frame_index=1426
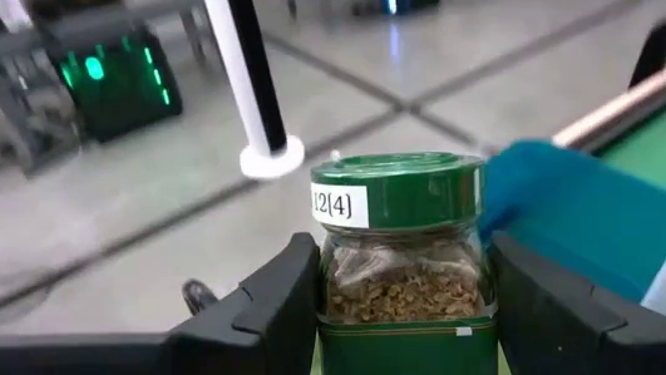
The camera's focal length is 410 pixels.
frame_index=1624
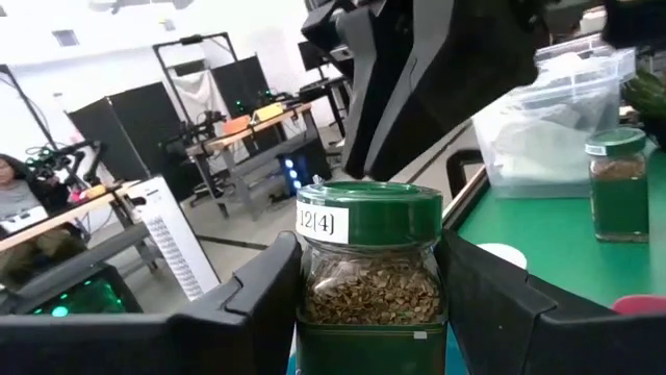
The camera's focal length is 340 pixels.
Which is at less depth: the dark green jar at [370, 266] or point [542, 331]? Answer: Should be point [542, 331].
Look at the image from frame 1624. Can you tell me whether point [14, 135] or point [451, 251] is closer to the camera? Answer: It's point [451, 251].
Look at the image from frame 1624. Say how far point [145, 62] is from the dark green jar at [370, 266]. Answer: About 4.88 m, straight-line.
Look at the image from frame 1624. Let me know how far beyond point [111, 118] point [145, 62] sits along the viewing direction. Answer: Around 0.68 m, I think.
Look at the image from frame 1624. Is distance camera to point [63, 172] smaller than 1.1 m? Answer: Nope.
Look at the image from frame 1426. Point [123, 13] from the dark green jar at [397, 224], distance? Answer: Roughly 2.42 m.
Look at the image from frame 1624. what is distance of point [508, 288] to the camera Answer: The depth is 0.07 m.
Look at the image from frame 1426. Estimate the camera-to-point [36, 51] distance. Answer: The depth is 2.06 m.
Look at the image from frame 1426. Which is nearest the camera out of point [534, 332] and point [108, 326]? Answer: That's point [534, 332].
